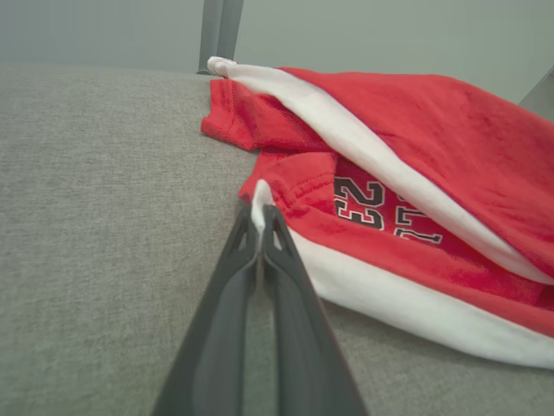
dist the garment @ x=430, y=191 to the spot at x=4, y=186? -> About 19.9 cm
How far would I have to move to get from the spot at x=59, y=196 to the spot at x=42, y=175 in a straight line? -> About 1.6 cm
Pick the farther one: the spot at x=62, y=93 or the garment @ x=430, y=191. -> The spot at x=62, y=93
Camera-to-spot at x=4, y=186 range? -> About 11.1 cm
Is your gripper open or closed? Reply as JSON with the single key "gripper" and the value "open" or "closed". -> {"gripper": "closed"}
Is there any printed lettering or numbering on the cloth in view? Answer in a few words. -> Yes, there is some.
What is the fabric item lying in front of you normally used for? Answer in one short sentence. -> It is a garment, normally used for wearing on the body.
